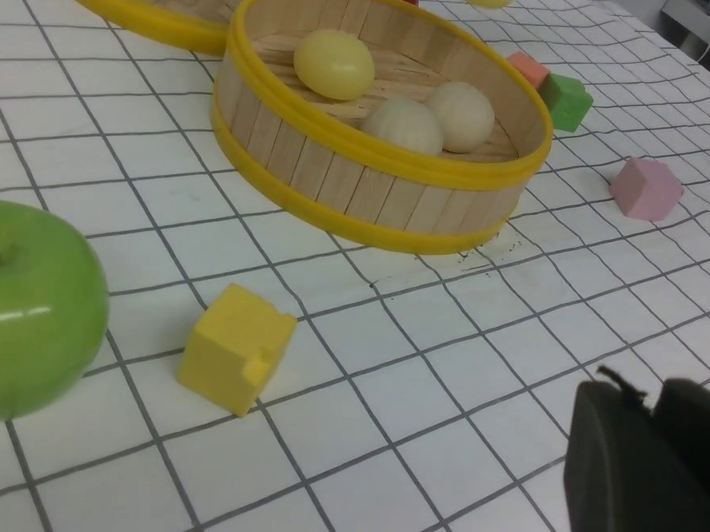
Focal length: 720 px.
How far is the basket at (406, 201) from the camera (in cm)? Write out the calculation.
True span ≈ 19.5 cm
Opposite edges: (226, 50), (522, 189)
Span in the image = √((522 − 226)² + (189 − 50)²) = 327 px
Distance = focal length × true span / span in the image = 720 × 19.5 / 327 = 42.9 cm
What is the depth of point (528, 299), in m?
0.441
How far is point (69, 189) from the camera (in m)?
0.372
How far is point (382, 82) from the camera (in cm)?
52.1
